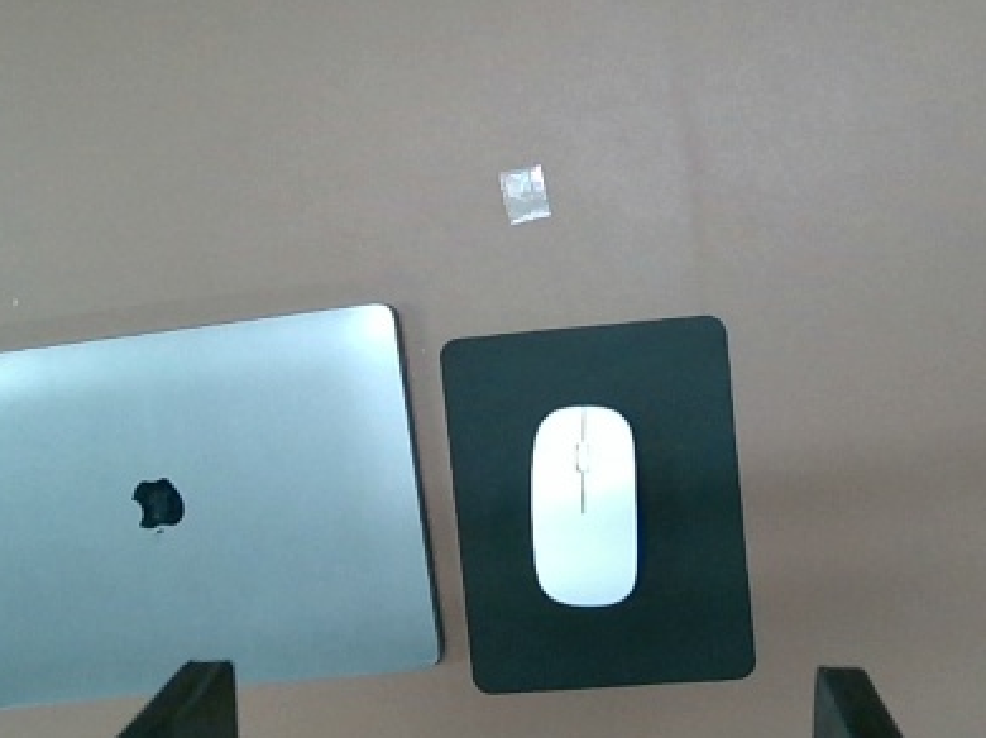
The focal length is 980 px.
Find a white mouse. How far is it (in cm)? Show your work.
Pixel: (585, 461)
Opposite edges: (584, 405), (584, 605)
Size in the image = 605 − 405 = 200 px
True size ≈ 11.0 cm
Distance from the camera = focal length × true size ÷ size in the image = 980 × 11.0 ÷ 200 = 53.9 cm
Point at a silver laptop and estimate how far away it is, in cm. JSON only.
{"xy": [145, 504], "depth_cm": 56.9}
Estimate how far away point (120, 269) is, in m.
0.57
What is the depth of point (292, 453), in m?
0.56
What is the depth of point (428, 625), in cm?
55.8
